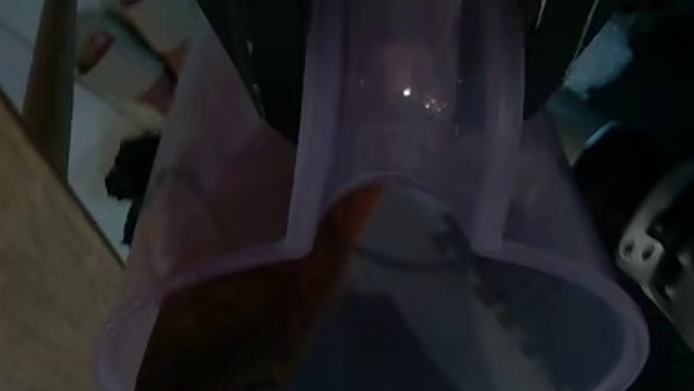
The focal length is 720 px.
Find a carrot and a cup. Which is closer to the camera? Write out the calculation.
Carrot: at (233, 353), depth ≈ 9.3 cm
Cup: at (380, 317), depth ≈ 15.9 cm
Depths: 9.3 < 15.9
Closer: carrot
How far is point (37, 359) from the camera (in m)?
0.326
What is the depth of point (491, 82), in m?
0.081
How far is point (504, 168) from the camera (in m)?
0.082
